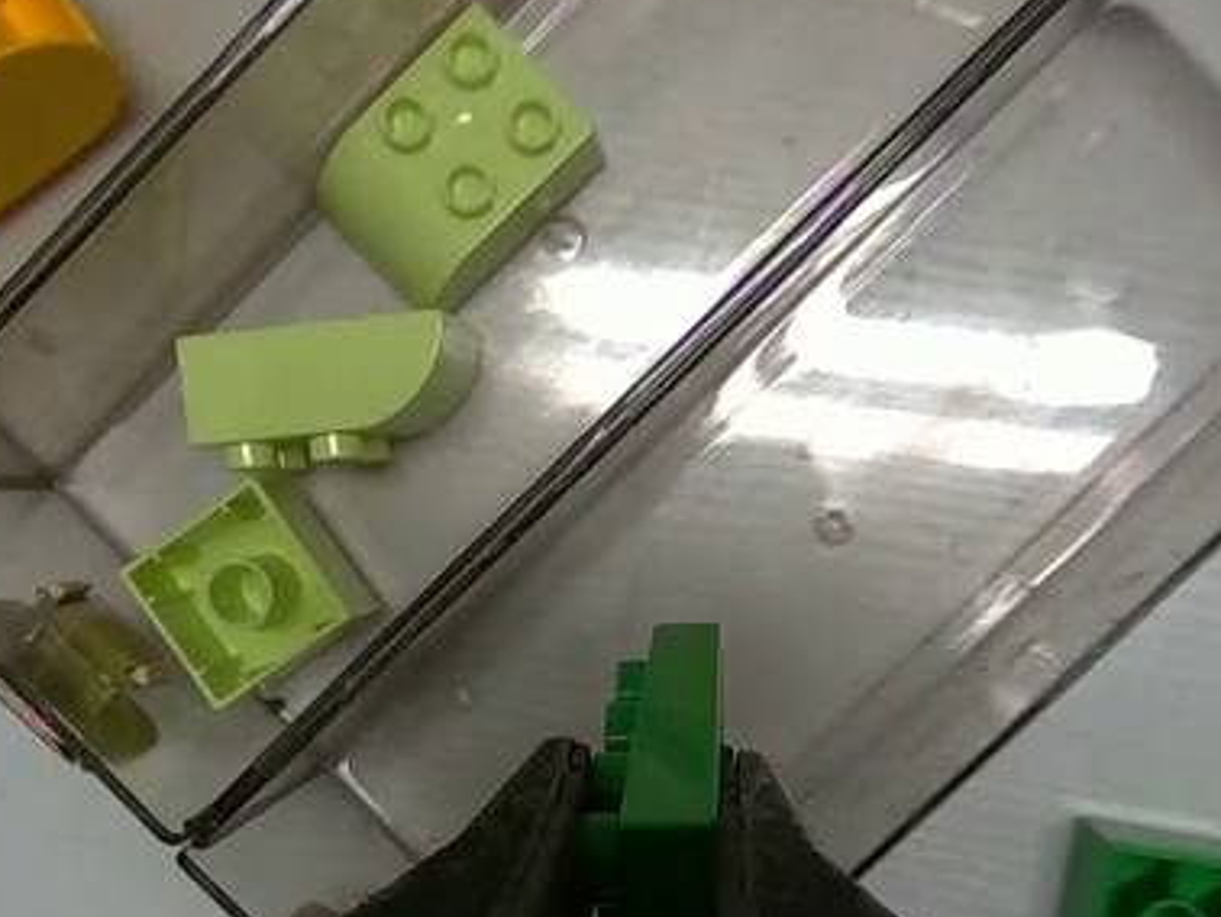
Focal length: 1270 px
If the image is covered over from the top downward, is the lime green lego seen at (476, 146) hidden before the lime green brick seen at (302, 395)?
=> yes
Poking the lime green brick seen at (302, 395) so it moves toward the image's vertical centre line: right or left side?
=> left
